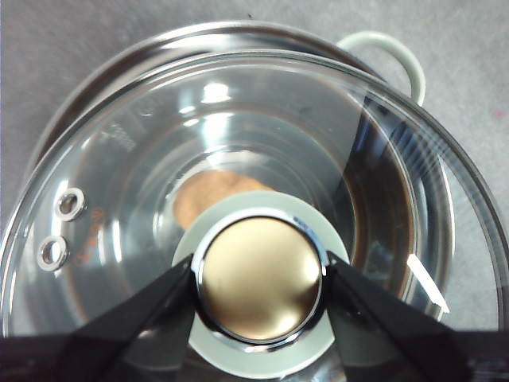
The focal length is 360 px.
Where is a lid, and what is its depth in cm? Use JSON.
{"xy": [91, 203], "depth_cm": 17.8}
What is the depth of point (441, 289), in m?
0.188
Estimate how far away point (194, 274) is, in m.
0.115
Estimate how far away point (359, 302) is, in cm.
9.3
